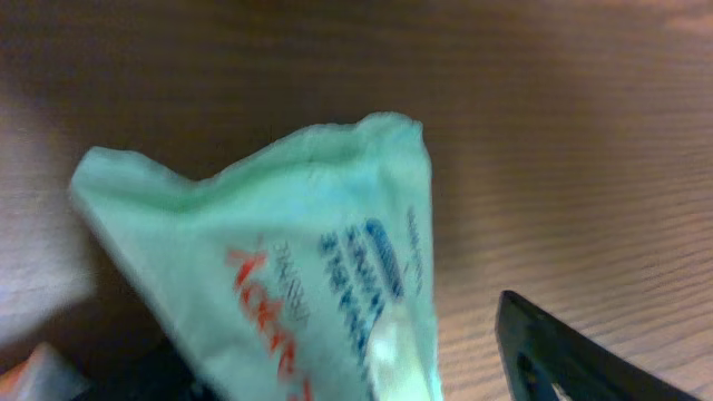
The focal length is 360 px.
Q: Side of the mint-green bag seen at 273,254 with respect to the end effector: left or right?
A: Left!
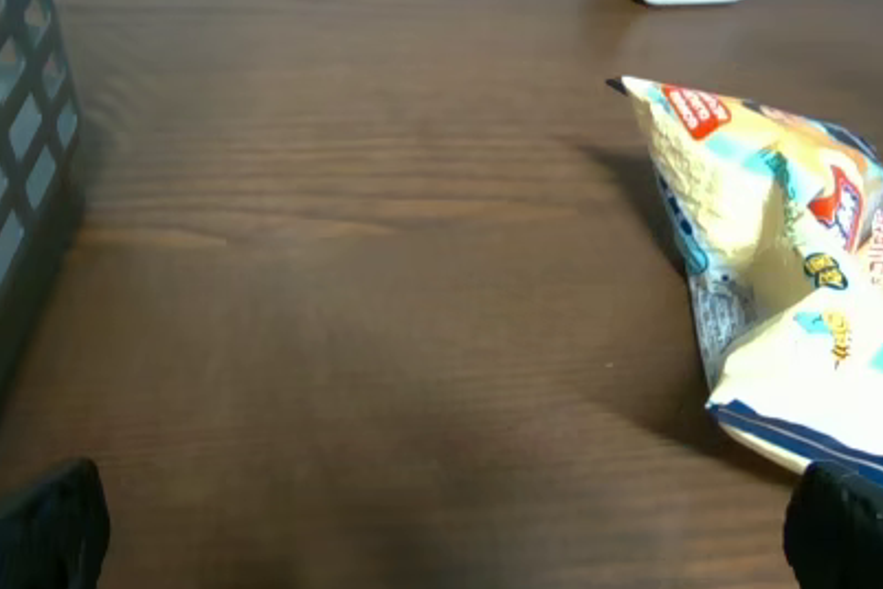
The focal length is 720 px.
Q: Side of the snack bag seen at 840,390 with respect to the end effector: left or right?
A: Right!
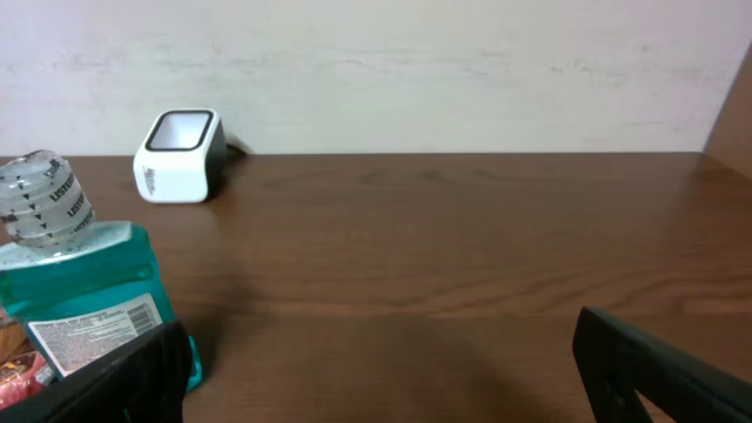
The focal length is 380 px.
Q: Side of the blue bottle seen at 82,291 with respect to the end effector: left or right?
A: Left!
